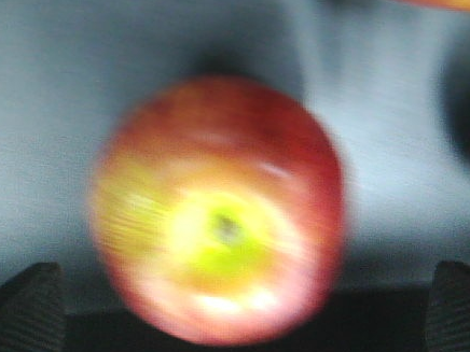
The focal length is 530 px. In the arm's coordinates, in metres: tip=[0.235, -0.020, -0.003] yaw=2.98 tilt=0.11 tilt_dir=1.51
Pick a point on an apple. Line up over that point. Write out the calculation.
Apple: pixel (218, 193)
Going straight down, the gripper lands at: (246, 267)
Offset right in the picture ~ -0.007 m
Offset up in the picture ~ 0.019 m
Picture right, in the arm's axes = (cos(yaw), sin(yaw)) = (cos(2.98), sin(2.98)) = (-0.987, 0.161)
Picture up, in the arm's axes = (-sin(yaw), cos(yaw)) = (-0.161, -0.987)
Move = offset right * picture right + offset up * picture up = -0.007 * (-0.987, 0.161) + 0.019 * (-0.161, -0.987) = (0.004, -0.020) m
Target = tip + move = (0.235, -0.020) + (0.004, -0.020) = (0.239, -0.040) m
Distance to move = sqrt(0.004**2 + (-0.020)**2) = 0.02040 m
Lined up to begin with (within 0.02 m)? 0.02040 >= 0.02, so no
